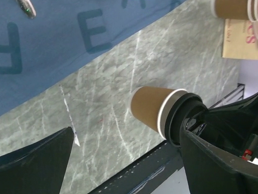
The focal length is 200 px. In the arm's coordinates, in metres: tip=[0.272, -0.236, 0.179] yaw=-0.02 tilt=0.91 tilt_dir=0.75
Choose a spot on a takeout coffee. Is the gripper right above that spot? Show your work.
Takeout coffee: at (159, 112)
Where the gripper would land: (48, 95)
Error right in the image ≈ 0.131 m
Error up in the image ≈ -0.029 m
Image right, in the arm's axes = (cos(yaw), sin(yaw)) = (cos(-0.02), sin(-0.02)) = (1.000, -0.020)
Image up, in the arm's axes = (-sin(yaw), cos(yaw)) = (0.020, 1.000)
Move = error right × image right + error up × image up = 0.131 × (1.000, -0.020) + (-0.029) × (0.020, 1.000) = (0.130, -0.032) m
New position = tip + move = (0.272, -0.236) + (0.130, -0.032) = (0.402, -0.268) m
Length of the move = √(0.130² + (-0.032)²) = 0.134 m
Lined up (within 0.02 m)? 0.134 ≥ 0.02, so no
